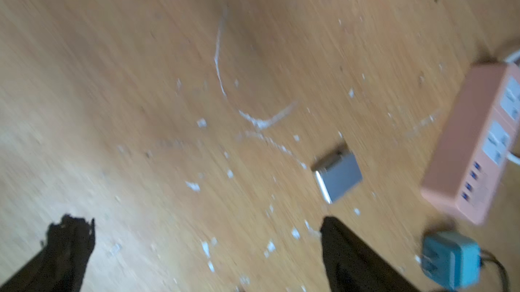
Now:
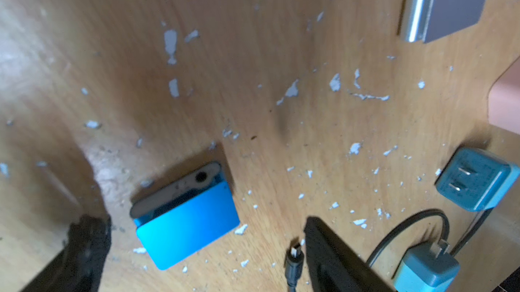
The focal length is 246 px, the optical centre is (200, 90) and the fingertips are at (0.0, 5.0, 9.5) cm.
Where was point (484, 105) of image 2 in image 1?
[423, 202]
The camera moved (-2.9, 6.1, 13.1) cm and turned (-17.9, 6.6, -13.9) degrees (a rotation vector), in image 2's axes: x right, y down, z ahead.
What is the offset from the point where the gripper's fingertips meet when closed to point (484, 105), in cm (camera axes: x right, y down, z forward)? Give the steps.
Same point in image 1: (423, 202)
Lens distortion: small
Without the rotation = (423, 202) rotated by (17.9, -6.6, 13.9) degrees = (339, 151)
Parallax in x = 339 - 484 = -145 px
Pixels from centre = 339 - 200 = 139 px
Depth = (focal length × move right - pixels from centre × move ahead) / parallax = (246 × (-2.9) - 139 × 13.1) / (-145) = (-713.4 - 1820.9) / (-145) = -2534.3 / (-145) = 17.5 cm
Right of the camera ≈ 20.3 cm
Down from the camera ≈ 0.9 cm
Offset = (right, down, depth) - fingertips = (20.3, 0.9, 17.5) - (0.0, 5.0, 9.5) = (20.3, -4.1, 8.0) cm
Between the fingers? no
